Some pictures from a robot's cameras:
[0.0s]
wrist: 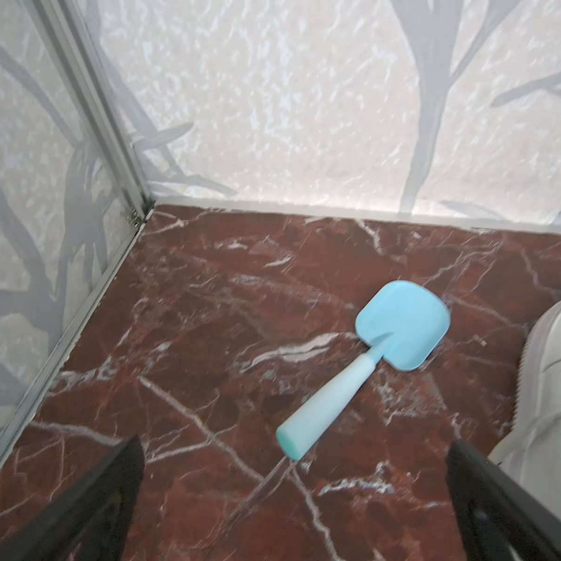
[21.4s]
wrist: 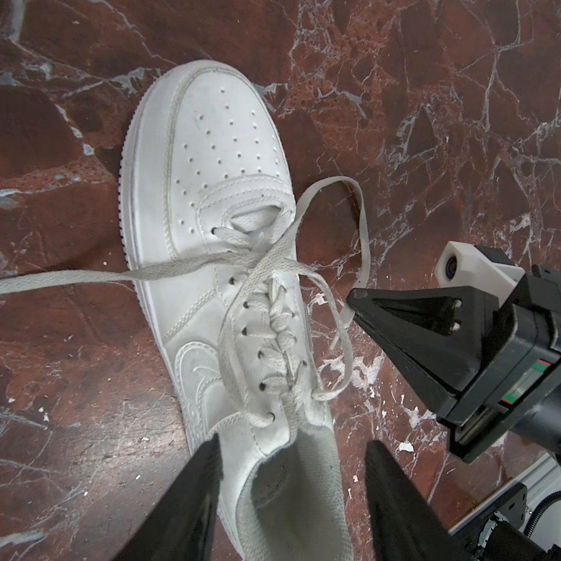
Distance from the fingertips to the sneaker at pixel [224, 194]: 119 mm.
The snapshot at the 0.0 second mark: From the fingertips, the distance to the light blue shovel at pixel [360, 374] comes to 188 mm.
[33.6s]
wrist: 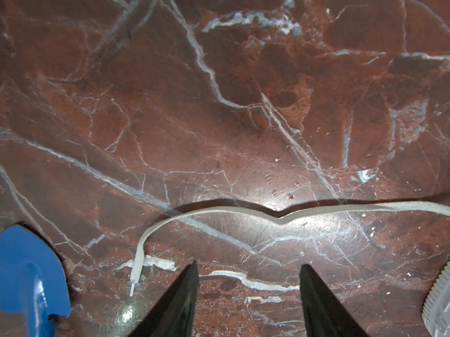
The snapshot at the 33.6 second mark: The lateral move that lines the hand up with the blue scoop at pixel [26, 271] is 196 mm left.
